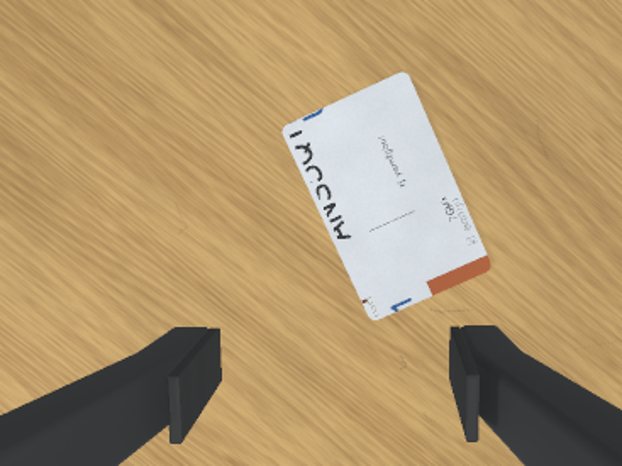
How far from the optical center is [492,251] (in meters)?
0.247

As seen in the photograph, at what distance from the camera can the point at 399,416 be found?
10.32 inches

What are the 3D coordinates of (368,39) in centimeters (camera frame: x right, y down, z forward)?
(2.3, -7.4, 24.0)

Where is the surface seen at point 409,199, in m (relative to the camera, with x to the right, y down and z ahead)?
(0.039, -0.013, 0.247)

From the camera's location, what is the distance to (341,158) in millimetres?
247

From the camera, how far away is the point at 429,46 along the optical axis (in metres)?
0.237

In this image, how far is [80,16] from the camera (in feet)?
0.824

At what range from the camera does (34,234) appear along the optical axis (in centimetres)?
26.7

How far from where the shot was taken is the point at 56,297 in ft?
0.887

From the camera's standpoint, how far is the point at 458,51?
0.236 metres
